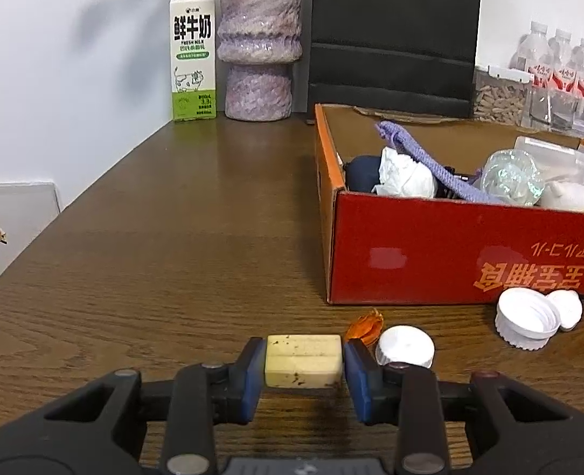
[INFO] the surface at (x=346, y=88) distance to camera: 0.583 m.
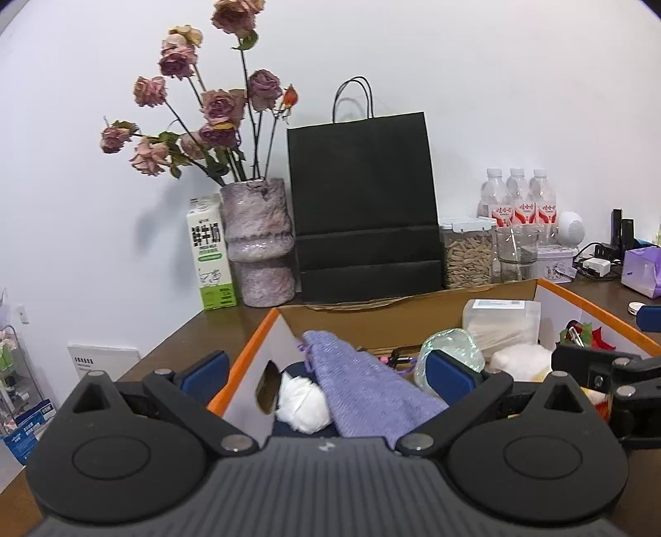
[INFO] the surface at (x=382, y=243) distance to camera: 0.536 m.
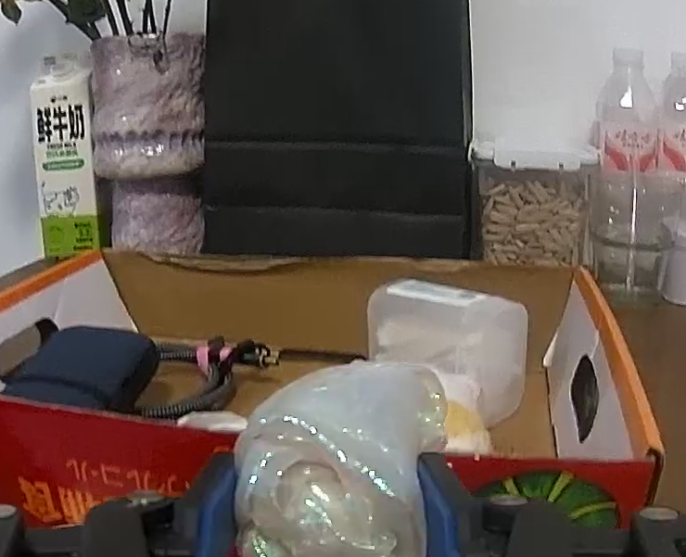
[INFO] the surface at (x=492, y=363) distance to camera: 0.354 m.
